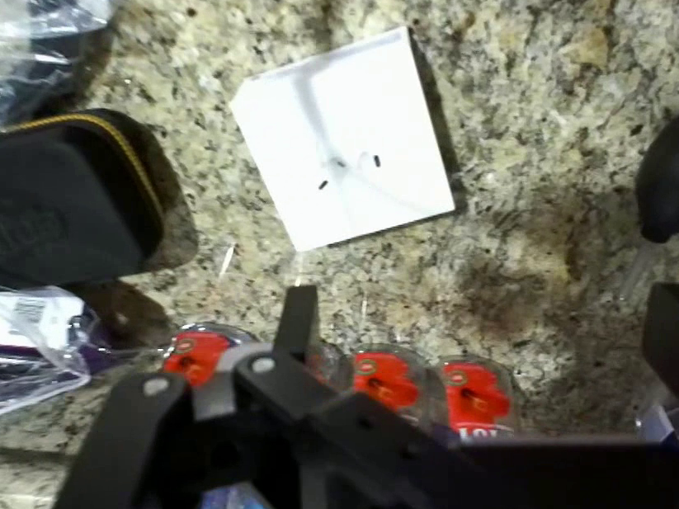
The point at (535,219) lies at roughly 40.2 centimeters from the camera.
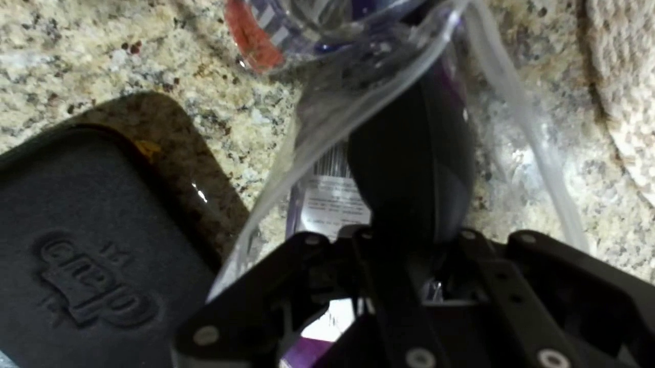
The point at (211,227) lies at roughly 24.9 centimeters from the camera.
